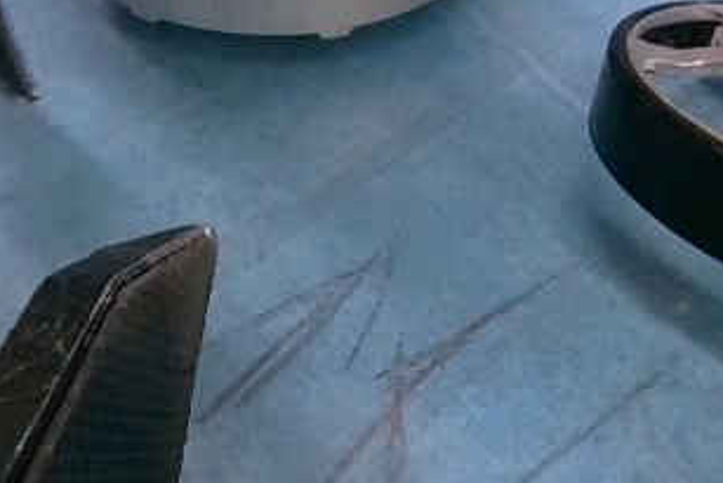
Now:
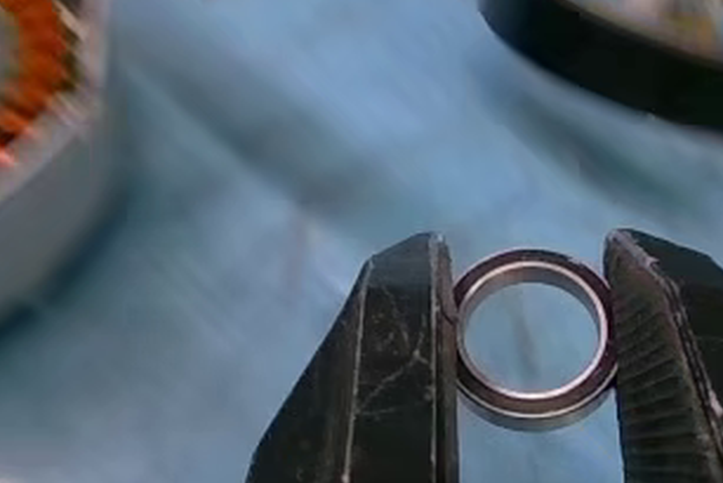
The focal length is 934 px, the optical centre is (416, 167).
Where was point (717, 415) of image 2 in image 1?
on the gripper
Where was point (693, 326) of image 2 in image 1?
on the gripper
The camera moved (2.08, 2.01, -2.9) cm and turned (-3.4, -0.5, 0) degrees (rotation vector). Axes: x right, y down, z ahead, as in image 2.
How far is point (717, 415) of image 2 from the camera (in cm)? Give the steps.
Same point in image 1: it moves with the camera, so can't triangulate
Depth by eye ~ 6.7 cm
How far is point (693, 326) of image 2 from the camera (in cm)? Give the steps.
Same point in image 1: it moves with the camera, so can't triangulate
Depth by eye ~ 7.6 cm
